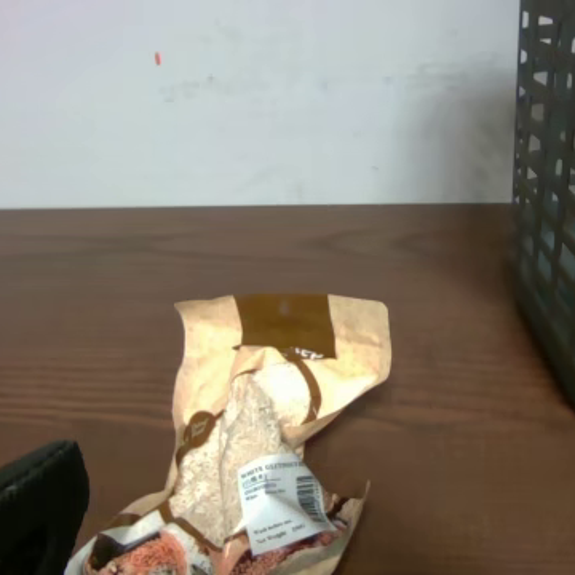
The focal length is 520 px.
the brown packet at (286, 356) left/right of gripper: left
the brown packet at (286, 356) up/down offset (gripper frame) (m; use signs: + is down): 0.113
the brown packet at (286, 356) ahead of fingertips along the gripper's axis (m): 0.208
